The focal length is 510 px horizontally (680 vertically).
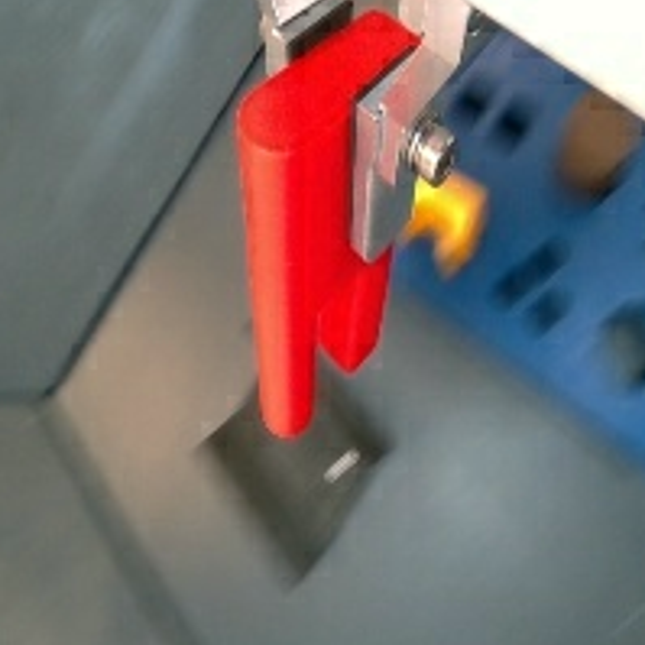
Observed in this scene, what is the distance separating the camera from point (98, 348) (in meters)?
0.519

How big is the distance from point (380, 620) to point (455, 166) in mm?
273

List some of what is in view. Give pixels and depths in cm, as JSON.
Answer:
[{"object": "red block", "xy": [303, 238], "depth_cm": 13.2}, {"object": "dark fixture", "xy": [303, 471], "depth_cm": 43.4}, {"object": "blue board", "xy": [610, 270], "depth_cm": 33.4}]

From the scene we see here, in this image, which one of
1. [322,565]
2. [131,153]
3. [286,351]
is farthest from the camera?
[131,153]

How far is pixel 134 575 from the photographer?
0.473m

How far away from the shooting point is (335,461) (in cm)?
42.6

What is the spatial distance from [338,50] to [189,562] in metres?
0.421

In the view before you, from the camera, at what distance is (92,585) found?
460 mm

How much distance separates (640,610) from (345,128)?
370 mm

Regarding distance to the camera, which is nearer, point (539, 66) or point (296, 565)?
point (539, 66)

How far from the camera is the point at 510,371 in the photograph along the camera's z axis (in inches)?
15.58

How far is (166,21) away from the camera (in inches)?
17.94

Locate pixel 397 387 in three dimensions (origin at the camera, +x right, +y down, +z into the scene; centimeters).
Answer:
(6.2, 4.0, 42.2)

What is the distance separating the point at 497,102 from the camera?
14.43 inches

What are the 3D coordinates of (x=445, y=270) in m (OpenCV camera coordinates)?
(0.090, -0.029, 0.369)

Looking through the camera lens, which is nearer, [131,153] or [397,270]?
[397,270]

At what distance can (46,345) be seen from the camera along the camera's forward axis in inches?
20.21

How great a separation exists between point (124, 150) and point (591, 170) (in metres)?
0.398
